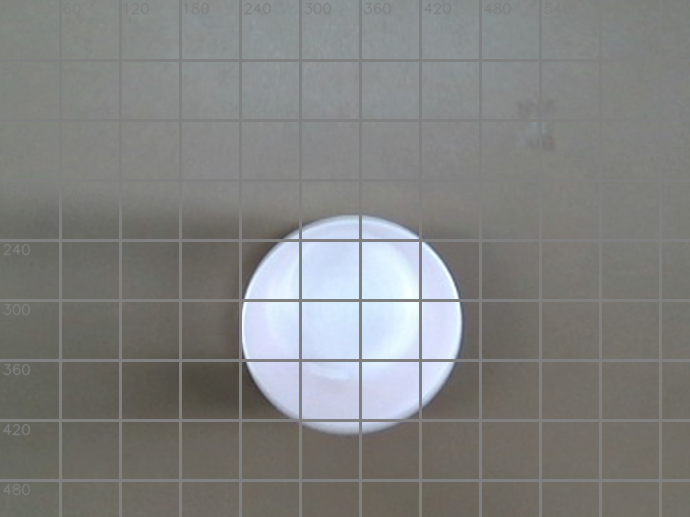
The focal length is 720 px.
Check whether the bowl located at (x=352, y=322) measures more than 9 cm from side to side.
yes

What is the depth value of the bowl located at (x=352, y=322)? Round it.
about 43 cm

